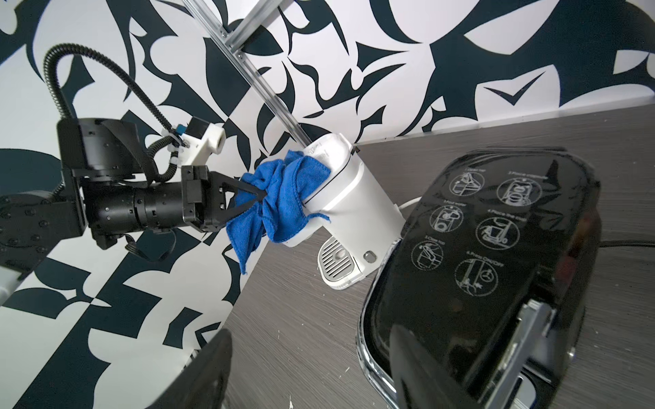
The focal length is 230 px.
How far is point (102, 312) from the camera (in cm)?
53.5
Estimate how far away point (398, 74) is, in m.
0.512
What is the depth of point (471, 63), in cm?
43.3
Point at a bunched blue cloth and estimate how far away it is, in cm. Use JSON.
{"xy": [283, 187], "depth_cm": 30.8}
